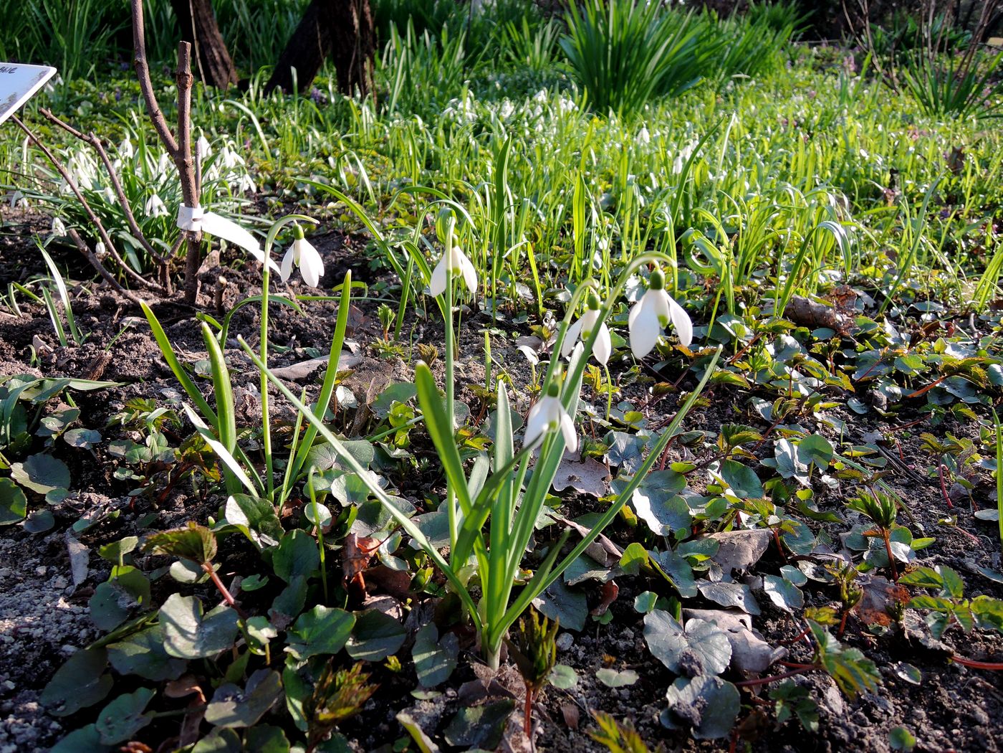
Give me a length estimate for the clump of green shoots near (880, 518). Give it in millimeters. ~50 mm
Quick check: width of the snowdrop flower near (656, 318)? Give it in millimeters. ~27 mm
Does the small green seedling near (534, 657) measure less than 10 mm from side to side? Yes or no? no
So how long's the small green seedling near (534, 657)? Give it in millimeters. ~55 mm
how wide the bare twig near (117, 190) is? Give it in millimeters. ~7 mm
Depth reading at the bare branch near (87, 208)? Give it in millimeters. ~722 mm
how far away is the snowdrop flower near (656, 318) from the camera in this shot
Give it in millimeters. ~400 mm
